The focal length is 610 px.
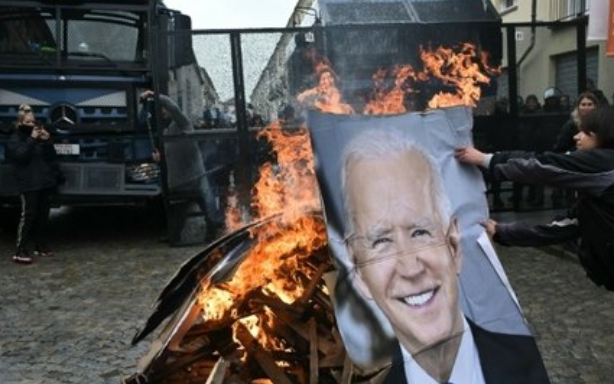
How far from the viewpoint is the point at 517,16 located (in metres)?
18.8

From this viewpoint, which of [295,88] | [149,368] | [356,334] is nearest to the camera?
[356,334]

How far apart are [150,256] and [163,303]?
5.26 metres

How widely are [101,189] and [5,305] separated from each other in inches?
136

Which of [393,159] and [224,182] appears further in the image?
[224,182]

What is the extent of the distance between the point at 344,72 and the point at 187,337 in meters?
5.57

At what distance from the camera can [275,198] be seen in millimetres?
5108

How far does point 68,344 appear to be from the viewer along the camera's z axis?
5784 mm

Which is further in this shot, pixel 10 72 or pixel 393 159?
pixel 10 72

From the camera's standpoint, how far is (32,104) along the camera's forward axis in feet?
34.0

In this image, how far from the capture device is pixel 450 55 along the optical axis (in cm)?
940

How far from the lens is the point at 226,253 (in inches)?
176

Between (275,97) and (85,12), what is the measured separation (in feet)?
11.7

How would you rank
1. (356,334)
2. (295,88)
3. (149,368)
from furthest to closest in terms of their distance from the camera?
(295,88) → (149,368) → (356,334)

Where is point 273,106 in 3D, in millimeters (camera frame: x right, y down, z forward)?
(-486, -1293, 9387)

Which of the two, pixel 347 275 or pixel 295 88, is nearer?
pixel 347 275

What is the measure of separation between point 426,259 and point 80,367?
3.68m

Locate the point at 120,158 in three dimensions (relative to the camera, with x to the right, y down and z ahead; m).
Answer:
(-3.07, -0.55, 10.51)

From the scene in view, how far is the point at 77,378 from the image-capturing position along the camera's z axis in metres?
4.96

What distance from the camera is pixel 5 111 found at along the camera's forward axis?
10364mm

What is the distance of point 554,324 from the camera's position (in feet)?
18.4

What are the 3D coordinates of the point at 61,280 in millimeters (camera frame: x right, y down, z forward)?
(-3174, 1164, 8232)

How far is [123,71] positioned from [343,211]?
8.56 metres
